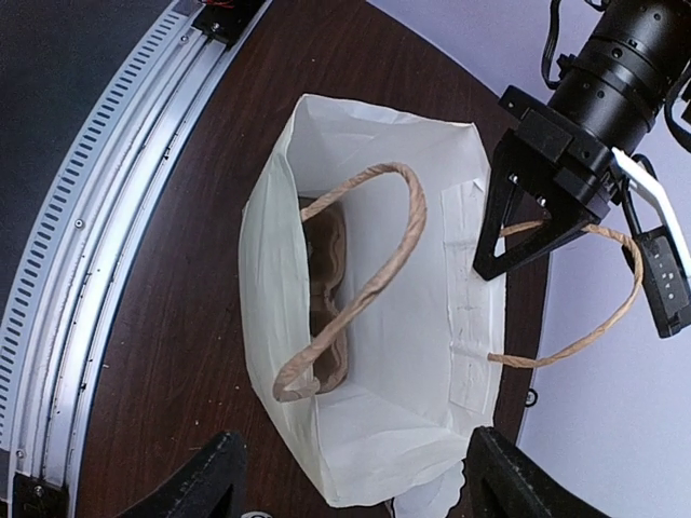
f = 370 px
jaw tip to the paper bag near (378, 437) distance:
164mm
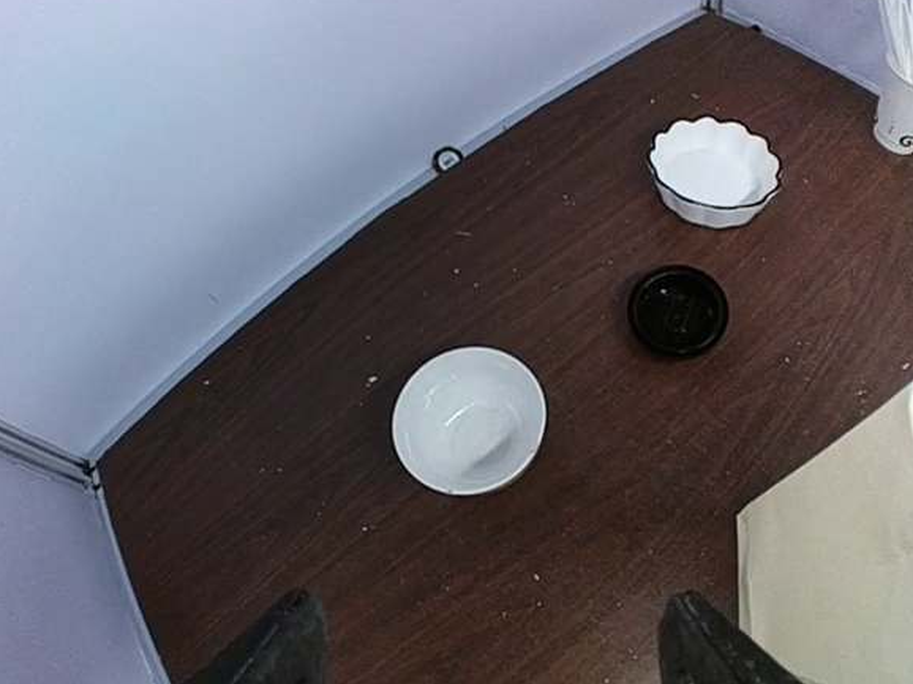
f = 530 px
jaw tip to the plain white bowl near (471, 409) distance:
345mm
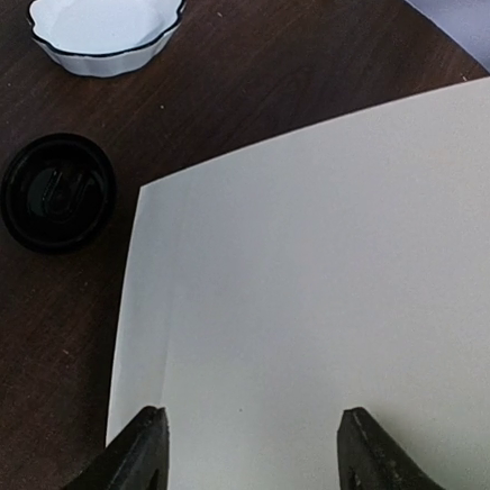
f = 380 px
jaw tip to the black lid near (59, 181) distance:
236mm
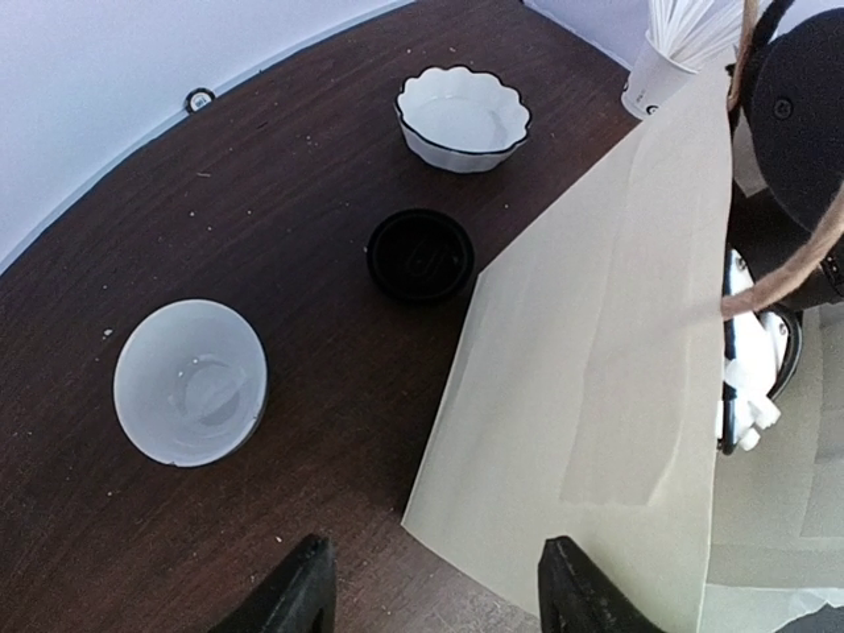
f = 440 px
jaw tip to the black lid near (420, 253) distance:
311mm
